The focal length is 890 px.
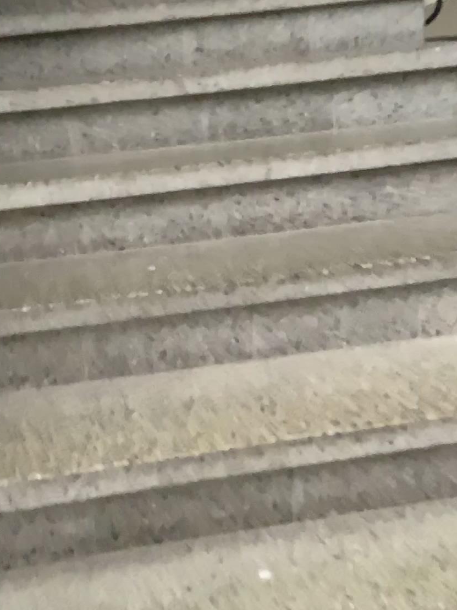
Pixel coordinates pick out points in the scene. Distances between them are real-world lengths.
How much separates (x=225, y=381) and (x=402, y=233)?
47 centimetres

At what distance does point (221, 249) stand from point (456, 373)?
1.61ft

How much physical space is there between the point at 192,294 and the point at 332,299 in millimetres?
250

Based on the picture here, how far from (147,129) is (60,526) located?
3.35 feet

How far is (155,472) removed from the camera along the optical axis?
1275 millimetres

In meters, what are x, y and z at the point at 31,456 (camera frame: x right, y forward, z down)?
(-0.29, 1.32, 0.23)

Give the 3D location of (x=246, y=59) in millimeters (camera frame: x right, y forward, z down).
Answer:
(43, 2167, -595)

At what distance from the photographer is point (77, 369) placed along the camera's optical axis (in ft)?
5.10

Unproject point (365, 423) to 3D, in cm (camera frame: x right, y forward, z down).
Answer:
(20, 132, 18)

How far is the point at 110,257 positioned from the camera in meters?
1.74

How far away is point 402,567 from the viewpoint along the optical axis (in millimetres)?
1232

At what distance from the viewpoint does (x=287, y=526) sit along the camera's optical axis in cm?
135

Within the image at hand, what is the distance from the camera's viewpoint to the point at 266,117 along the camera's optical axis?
2.04 m

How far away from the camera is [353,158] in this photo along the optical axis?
1.80 meters

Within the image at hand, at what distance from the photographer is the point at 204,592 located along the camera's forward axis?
1.22m

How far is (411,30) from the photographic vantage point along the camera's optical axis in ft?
7.50
